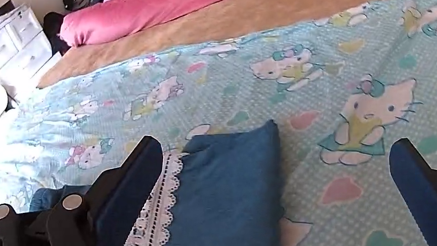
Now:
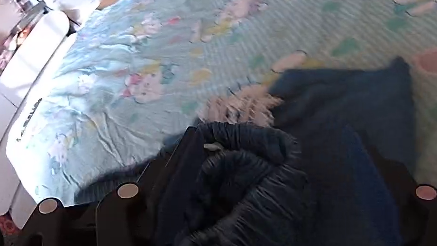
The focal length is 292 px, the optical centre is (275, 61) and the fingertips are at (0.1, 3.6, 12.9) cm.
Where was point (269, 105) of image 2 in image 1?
[180, 157]
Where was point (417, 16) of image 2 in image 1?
[293, 91]
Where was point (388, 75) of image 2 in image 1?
[261, 131]
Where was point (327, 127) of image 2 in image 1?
[218, 170]
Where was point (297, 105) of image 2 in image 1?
[199, 157]
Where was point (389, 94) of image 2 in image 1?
[260, 143]
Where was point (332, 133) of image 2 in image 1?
[220, 174]
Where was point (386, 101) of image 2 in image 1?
[257, 148]
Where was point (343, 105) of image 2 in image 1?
[230, 155]
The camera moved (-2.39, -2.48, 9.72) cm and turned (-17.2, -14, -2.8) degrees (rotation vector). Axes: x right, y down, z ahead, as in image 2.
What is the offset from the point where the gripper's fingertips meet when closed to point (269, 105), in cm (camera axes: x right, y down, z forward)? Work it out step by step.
Same point in image 1: (180, 157)
Lens distortion: too large to triangulate
Estimated depth ≈ 22.0 cm
Right of the camera = (x - centre x) * depth / focal length = (269 - 275) * 22.0 / 292 = -0.5 cm
Down from the camera = (y - centre y) * depth / focal length = (105 - 61) * 22.0 / 292 = 3.3 cm
From the fingertips = (right, down, depth) - fingertips = (-0.5, 3.3, 22.0) - (0.1, 3.6, 12.9) = (-0.6, -0.3, 9.1) cm
Is that point where the fingertips would close? no
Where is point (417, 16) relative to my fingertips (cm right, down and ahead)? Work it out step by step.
Same point in image 1: (293, 91)
Lens distortion: too large to triangulate
Estimated depth ≈ 25.6 cm
Right of the camera ≈ 13.7 cm
Down from the camera ≈ -4.3 cm
From the fingertips = (right, down, depth) - fingertips = (13.7, -4.3, 25.6) - (0.1, 3.6, 12.9) = (13.6, -7.9, 12.7) cm
Is that point where the fingertips would close? no
